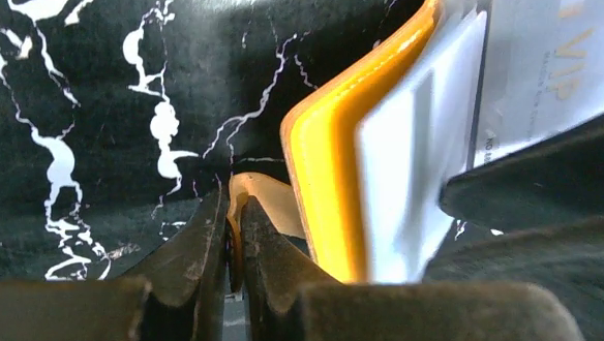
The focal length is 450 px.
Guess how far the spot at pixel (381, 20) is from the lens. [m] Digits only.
0.139
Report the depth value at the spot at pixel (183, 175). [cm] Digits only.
14.7
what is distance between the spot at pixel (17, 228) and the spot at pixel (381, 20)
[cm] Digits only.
13.4
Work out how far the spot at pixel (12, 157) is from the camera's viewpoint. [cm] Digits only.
12.1
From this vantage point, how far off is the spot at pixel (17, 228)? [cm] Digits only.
13.6
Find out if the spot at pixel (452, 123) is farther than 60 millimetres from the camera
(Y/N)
Y
